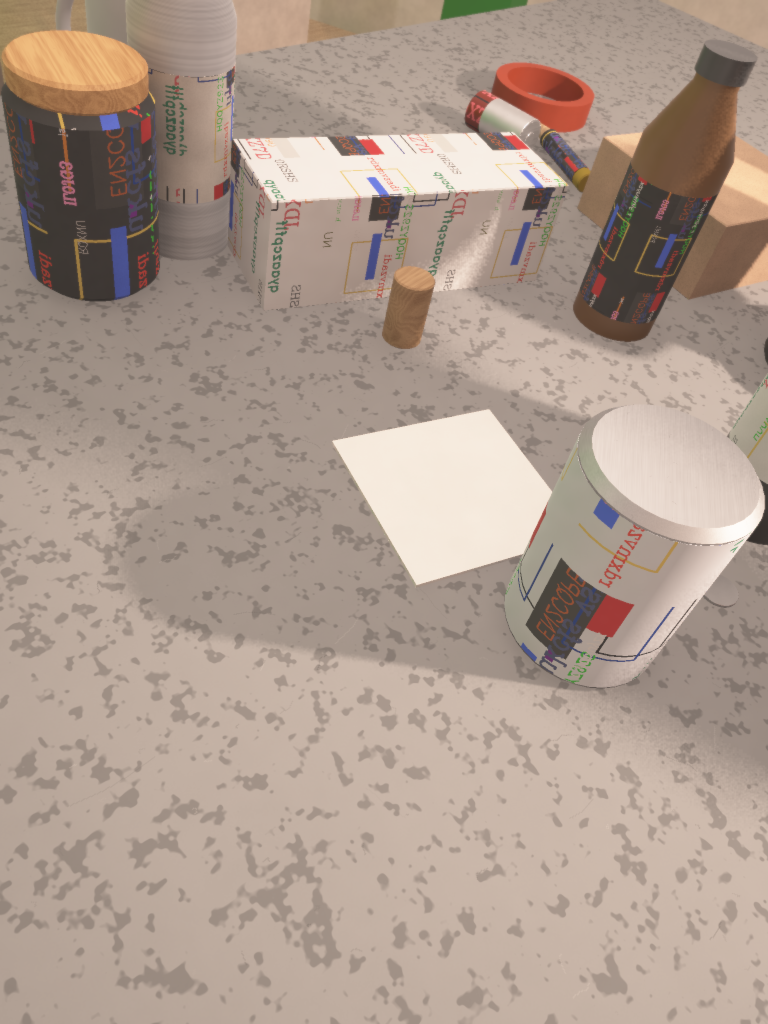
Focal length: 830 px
Where along the depth axis is the bottle at <665, 198>, counting from the camera? Write numbers in words.
Forty-nine centimetres

Give me the range from the camera to the coin at <722, 593>. Write numbers in words.
Forty-two centimetres

How much extra distance from the camera does the box at <387, 213> have compared with the can at <629, 542>? Write numbers in words.
Twenty centimetres

quick q: the surface at <104, 207> farther from cam than the surface at <286, 131>?
No

Depth check: which is nearer the camera, the surface at <365, 495> or the surface at <733, 181>?
The surface at <365, 495>

Judging from the image, how far is the bottle at <665, 198> from the can at <629, 542>? Write numbers in words.
Twenty-eight centimetres

Depth-wise, which is further back, the surface at <466, 858> or the surface at <177, 95>?
The surface at <177, 95>

From where this photo was taken, how far away is the surface at <758, 428>? Write numbers in words.
Forty-two centimetres

